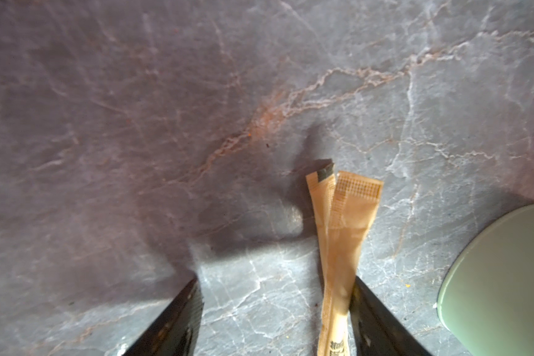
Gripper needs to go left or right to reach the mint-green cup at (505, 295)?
It's right for the mint-green cup at (505, 295).
